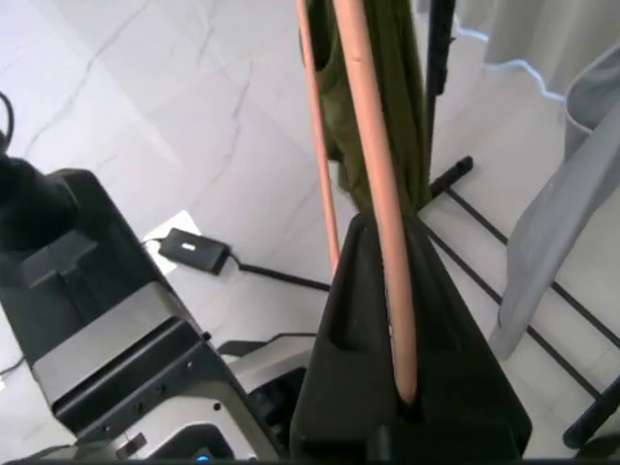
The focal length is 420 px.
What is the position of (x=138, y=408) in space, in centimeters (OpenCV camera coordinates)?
(-16.7, 17.4, 42.4)

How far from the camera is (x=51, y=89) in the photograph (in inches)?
70.62

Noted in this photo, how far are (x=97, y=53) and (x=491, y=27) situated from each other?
5.242ft

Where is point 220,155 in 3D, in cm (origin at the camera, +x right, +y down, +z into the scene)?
(-31.0, -27.1, 150.0)

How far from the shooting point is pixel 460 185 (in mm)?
1301

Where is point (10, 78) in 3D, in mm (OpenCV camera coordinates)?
(-1263, -657, 1869)

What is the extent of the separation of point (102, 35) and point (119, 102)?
1.437ft

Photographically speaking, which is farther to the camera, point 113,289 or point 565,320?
point 565,320

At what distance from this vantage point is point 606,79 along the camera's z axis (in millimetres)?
372

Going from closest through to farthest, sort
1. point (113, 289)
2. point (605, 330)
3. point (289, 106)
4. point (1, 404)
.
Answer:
1. point (113, 289)
2. point (605, 330)
3. point (1, 404)
4. point (289, 106)

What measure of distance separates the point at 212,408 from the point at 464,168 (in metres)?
1.132

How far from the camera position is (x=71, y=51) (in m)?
1.882

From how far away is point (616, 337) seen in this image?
100.0cm

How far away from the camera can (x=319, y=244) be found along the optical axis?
128.4 cm

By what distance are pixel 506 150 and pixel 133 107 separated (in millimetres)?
1391

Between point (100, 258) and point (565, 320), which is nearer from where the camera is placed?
point (100, 258)

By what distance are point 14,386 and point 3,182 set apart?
1109 millimetres

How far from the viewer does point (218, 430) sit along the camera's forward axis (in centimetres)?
39.5

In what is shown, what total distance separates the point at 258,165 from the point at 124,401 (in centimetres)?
109.8

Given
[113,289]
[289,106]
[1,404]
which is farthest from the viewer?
[289,106]

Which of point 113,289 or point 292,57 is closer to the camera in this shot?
point 113,289

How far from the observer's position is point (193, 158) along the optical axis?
59.69 inches

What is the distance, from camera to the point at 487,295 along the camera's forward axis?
1.143m
